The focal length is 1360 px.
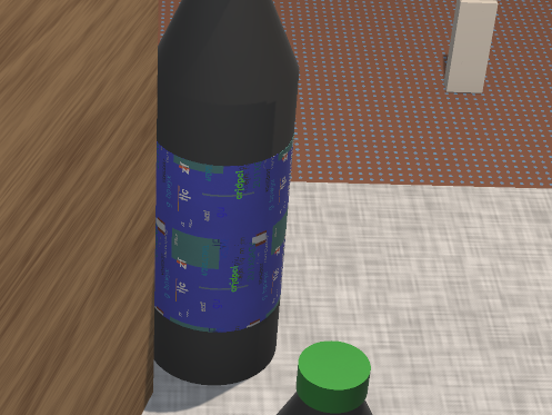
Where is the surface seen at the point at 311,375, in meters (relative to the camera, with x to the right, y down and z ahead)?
(0.014, 0.068, 0.549)

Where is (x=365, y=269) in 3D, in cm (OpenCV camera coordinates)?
(5.8, 4.0, 86.7)

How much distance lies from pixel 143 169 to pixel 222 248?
8.0cm

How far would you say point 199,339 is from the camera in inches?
29.59

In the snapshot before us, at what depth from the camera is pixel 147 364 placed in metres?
0.74

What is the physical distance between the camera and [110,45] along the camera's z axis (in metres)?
0.57

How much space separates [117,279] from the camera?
64.9 centimetres

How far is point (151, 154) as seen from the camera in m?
0.66

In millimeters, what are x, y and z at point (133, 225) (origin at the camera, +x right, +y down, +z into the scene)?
(-69, 9, 658)

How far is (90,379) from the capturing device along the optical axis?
639mm

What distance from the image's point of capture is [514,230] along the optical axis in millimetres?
913

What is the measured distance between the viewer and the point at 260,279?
2.421 feet

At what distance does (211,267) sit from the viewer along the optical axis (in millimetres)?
721
